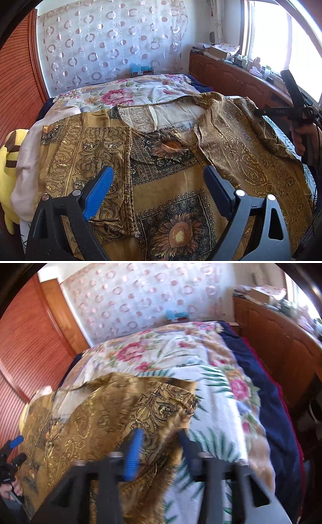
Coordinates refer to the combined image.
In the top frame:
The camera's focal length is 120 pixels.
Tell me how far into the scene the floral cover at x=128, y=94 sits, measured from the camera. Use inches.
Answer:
34.1 in
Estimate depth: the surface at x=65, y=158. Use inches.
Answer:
6.0 in
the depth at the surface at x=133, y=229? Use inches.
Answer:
4.2 in
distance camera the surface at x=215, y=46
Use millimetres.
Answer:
1325 mm
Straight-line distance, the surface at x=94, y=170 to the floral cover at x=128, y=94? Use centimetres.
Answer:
80.3 cm
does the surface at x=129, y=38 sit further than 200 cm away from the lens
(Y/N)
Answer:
N
